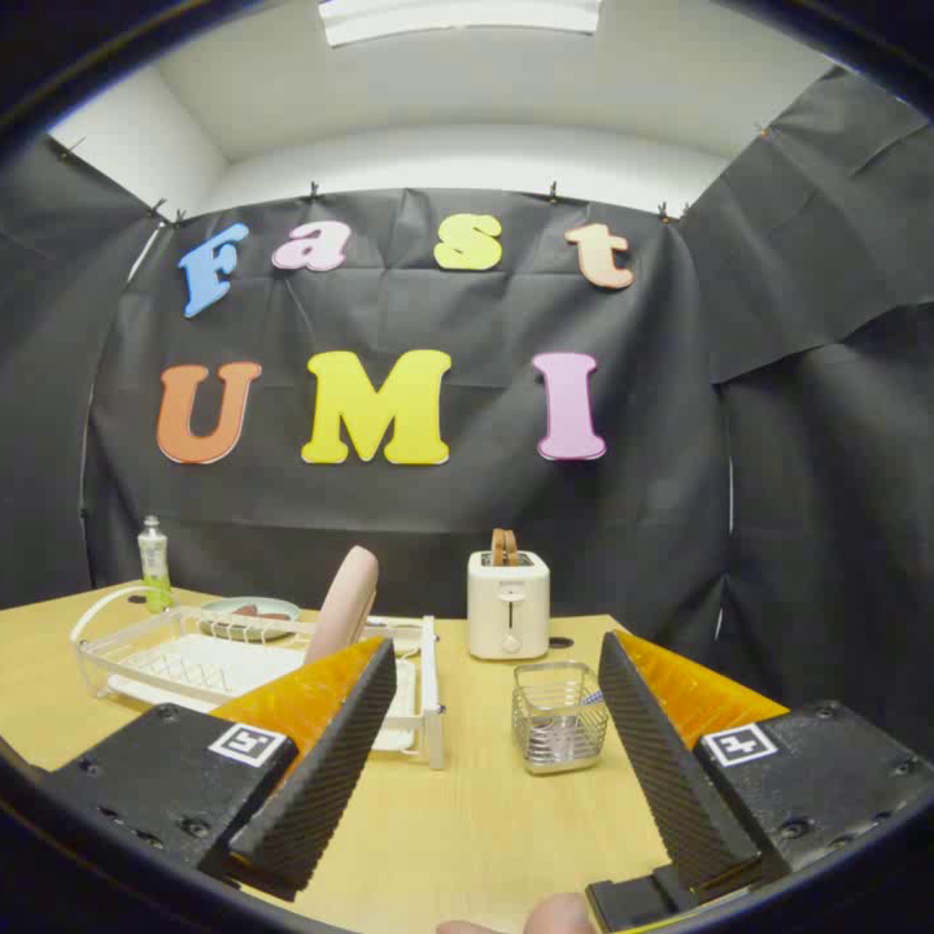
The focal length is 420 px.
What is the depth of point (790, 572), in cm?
71.2
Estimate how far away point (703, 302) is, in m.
1.011
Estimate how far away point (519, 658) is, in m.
0.556
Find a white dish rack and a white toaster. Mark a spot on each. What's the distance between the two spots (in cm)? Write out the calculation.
White dish rack: pixel (180, 655), depth ≈ 38.7 cm
White toaster: pixel (507, 605), depth ≈ 55.6 cm
Difference across the image ≈ 45.4 cm
Depth difference = 55.6 - 38.7 = 16.9 cm
Distance = √(difference across the image² + depth difference²) = √(45.4² + 16.9²) = 48.4 cm
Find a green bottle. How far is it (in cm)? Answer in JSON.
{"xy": [155, 564], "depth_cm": 57.0}
